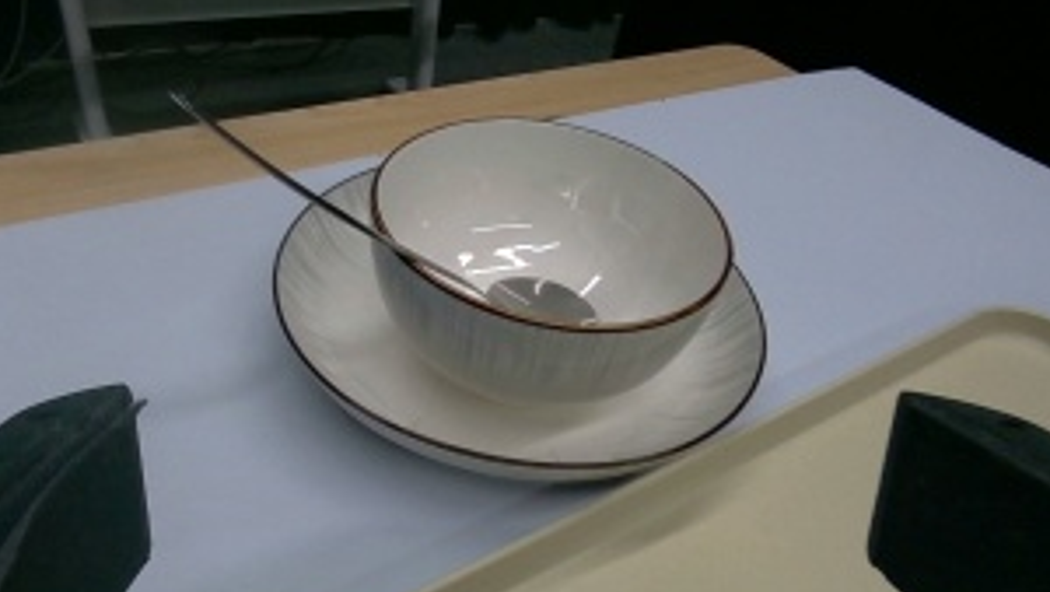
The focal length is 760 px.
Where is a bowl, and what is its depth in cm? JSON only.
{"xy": [575, 229], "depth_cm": 28.8}
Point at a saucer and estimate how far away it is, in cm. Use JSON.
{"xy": [610, 439], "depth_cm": 26.1}
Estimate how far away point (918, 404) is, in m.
0.085
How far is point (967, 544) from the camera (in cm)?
7.9
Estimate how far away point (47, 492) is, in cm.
7.0
